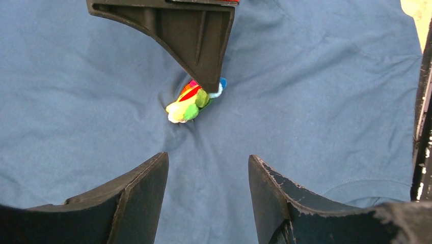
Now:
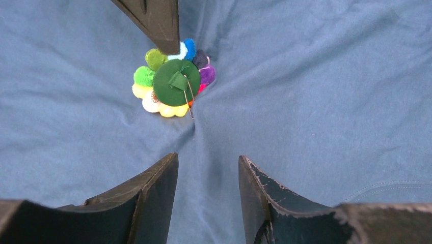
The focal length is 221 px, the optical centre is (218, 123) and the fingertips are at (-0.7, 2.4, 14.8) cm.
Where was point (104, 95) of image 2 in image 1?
[120, 94]
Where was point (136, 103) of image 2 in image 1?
[147, 102]
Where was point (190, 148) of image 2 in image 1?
[192, 142]
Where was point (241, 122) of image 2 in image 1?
[237, 124]
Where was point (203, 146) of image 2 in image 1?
[204, 141]
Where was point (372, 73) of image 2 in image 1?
[342, 91]
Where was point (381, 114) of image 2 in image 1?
[349, 123]
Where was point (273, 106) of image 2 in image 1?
[263, 113]
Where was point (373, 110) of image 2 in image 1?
[344, 120]
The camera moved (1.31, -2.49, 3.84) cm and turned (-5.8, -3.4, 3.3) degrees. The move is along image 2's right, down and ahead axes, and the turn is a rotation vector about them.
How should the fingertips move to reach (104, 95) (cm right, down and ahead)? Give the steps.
Same point in image 1: (120, 94)
Lens distortion: small
With the camera's turn undone = (120, 94) rotated by (5.8, 3.4, -3.3) degrees = (132, 77)
Parallax in x = 132 − 104 = 28 px
Pixels from centre = 132 − 218 = -86 px
Depth = (focal length × move right − pixels from centre × move ahead) ÷ parallax = (221 × 1.31 − (-86) × 3.84) ÷ 28 = (289.51 − (-330.24)) ÷ 28 = 619.75 ÷ 28 = 22.1 cm
Right of the camera = (x − centre x) × depth ÷ focal length = (104 − 218) × 22.1 ÷ 221 = -11.4 cm
Down from the camera = (y − centre y) × depth ÷ focal length = (95 − 123) × 22.1 ÷ 221 = -2.8 cm
Offset = (right, down, depth) − fingertips = (-11.4, -2.8, 22.1) − (-0.7, 2.4, 14.8) = (-10.7, -5.2, 7.3) cm
Is that point where the fingertips would close? no
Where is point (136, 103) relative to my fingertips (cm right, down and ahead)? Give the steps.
Same point in image 1: (147, 102)
Lens distortion: small
With the camera's turn undone = (147, 102) rotated by (5.8, 3.4, -3.3) degrees = (159, 83)
Parallax in x = 159 − 136 = 23 px
Pixels from centre = 159 − 218 = -59 px
Depth = (focal length × move right − pixels from centre × move ahead) ÷ parallax = (221 × 1.31 − (-59) × 3.84) ÷ 23 = (289.51 − (-226.56)) ÷ 23 = 516.07 ÷ 23 = 22.4 cm
Right of the camera = (x − centre x) × depth ÷ focal length = (136 − 218) × 22.4 ÷ 221 = -8.3 cm
Down from the camera = (y − centre y) × depth ÷ focal length = (103 − 123) × 22.4 ÷ 221 = -2.0 cm
Offset = (right, down, depth) − fingertips = (-8.3, -2.0, 22.4) − (-0.7, 2.4, 14.8) = (-7.6, -4.4, 7.6) cm
Is that point where the fingertips would close? no
